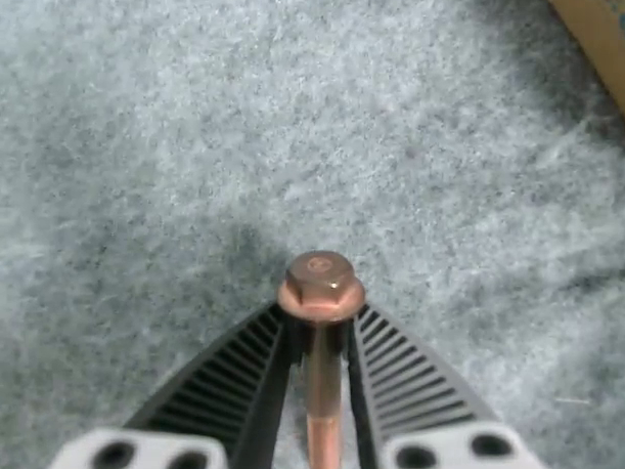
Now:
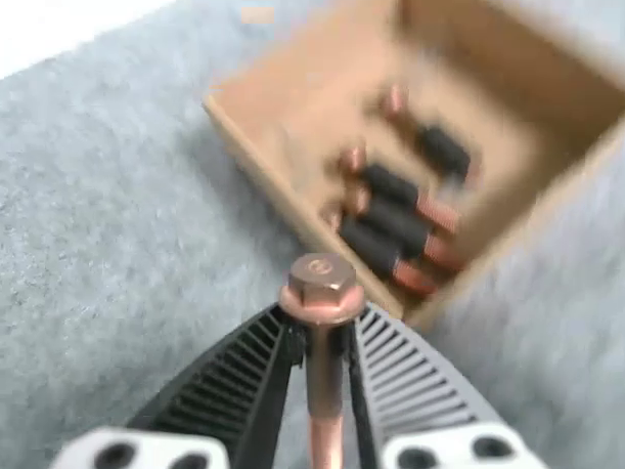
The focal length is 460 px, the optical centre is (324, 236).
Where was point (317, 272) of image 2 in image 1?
moved
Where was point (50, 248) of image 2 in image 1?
out of view
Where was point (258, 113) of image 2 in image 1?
out of view
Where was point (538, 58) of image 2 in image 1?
out of view
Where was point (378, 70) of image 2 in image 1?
out of view
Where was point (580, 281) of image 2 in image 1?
out of view
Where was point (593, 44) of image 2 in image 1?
out of view
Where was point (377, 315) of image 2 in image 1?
on the gripper
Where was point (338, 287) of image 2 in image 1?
moved
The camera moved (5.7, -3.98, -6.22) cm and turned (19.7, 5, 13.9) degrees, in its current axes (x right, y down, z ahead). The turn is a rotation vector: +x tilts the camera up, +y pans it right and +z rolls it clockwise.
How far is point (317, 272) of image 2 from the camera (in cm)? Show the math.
Match in image 1: it moved, so can't triangulate
Estimated depth: about 11.5 cm
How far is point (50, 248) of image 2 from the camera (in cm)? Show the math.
Match in image 1: out of view, so can't triangulate
Estimated depth: about 28.6 cm
